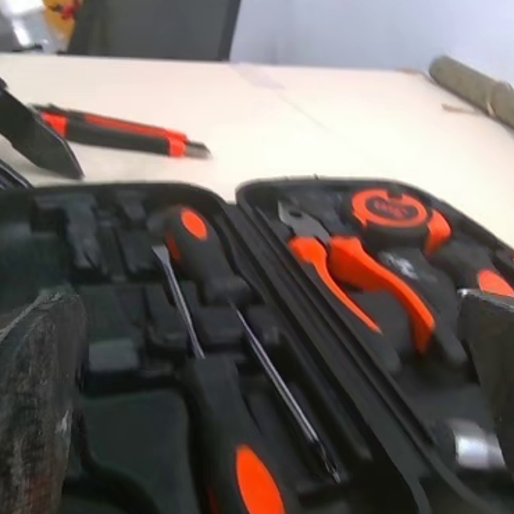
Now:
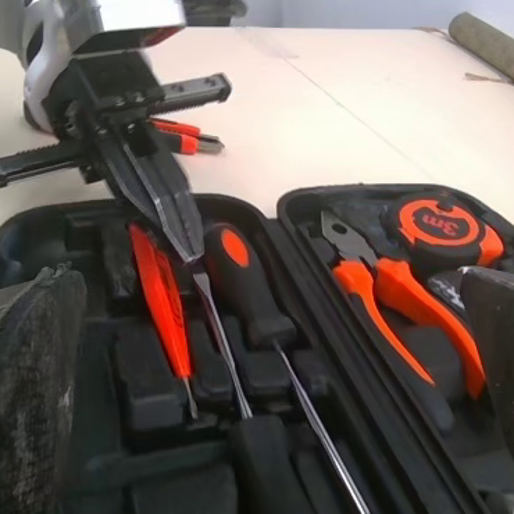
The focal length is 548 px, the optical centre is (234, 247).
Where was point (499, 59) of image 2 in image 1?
[474, 94]
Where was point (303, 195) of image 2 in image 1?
[262, 186]
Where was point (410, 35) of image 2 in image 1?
[390, 74]
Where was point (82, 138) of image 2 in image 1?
moved
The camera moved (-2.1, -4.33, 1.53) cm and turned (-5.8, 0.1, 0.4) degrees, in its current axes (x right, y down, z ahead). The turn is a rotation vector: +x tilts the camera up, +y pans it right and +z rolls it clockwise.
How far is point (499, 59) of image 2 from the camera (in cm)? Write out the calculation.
Match in image 1: (474, 94)
Lens distortion: small
With the camera's turn undone = (474, 94) rotated by (5.8, -0.1, -0.4) degrees = (480, 31)
Parallax in y = 31 - 59 = -28 px
Pixels from centre = 31 - 247 = -216 px
Depth = (focal length * move down - pixels from centre * move ahead) / parallax = (548 * (-4.33) - (-216) * 1.53) / (-28) = (-2372.84 - (-330.48)) / (-28) = -2042.36 / (-28) = 72.9 cm
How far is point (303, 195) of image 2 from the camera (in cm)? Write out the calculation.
Match in image 1: (262, 186)
Lens distortion: small
With the camera's turn undone = (262, 186) rotated by (5.8, -0.1, -0.4) degrees = (261, 129)
Parallax in y = 129 - 195 = -66 px
Pixels from centre = 129 - 247 = -118 px
Depth = (focal length * move down - pixels from centre * move ahead) / parallax = (548 * (-4.33) - (-118) * 1.53) / (-66) = (-2372.84 - (-180.54)) / (-66) = -2192.3 / (-66) = 33.2 cm
